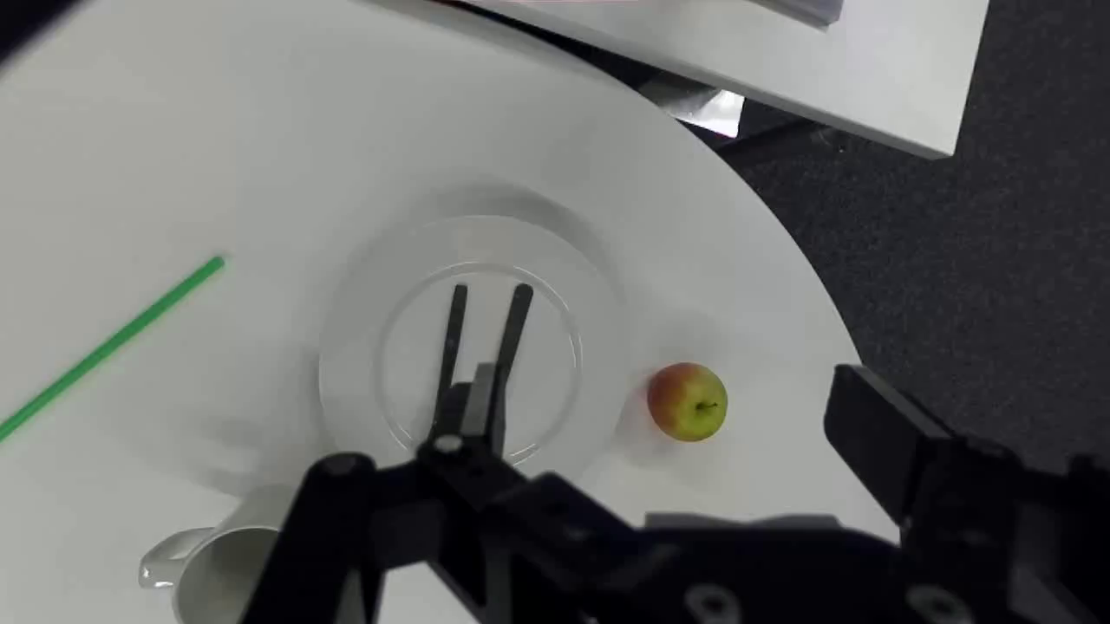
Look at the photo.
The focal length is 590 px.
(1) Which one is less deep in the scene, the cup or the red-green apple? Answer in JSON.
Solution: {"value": "cup"}
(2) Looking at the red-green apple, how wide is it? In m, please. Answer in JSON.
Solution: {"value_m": 0.069}
